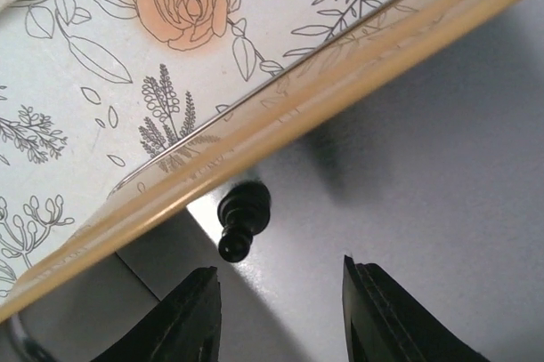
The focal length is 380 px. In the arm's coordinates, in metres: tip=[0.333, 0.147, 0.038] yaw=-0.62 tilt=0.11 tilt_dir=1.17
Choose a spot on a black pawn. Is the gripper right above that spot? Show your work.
Black pawn: at (247, 202)
Spot straight below the gripper: (292, 230)
Error right in the picture ≈ -0.012 m
Error up in the picture ≈ 0.013 m
Picture right, in the arm's axes = (cos(yaw), sin(yaw)) = (cos(-0.62), sin(-0.62)) = (0.814, -0.581)
Picture up, in the arm's axes = (-sin(yaw), cos(yaw)) = (0.581, 0.814)
Move = error right * picture right + error up * picture up = -0.012 * (0.814, -0.581) + 0.013 * (0.581, 0.814) = (-0.002, 0.018) m
Target = tip + move = (0.333, 0.147) + (-0.002, 0.018) = (0.331, 0.165) m
Distance to move = sqrt((-0.002)^2 + 0.018^2) = 0.018 m
Lined up (within 0.02 m)? 0.018 < 0.02, so yes
